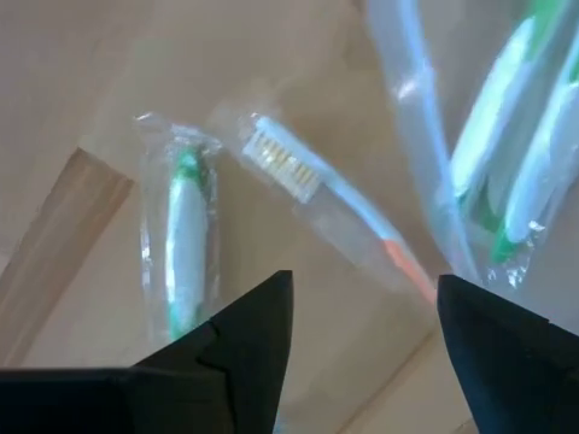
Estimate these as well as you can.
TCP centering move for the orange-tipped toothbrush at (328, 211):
0.01 meters to the left and 0.01 meters up
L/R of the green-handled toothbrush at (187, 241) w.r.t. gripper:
left
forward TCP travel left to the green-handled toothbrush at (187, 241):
0.04 meters
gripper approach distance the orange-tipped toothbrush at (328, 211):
0.05 meters
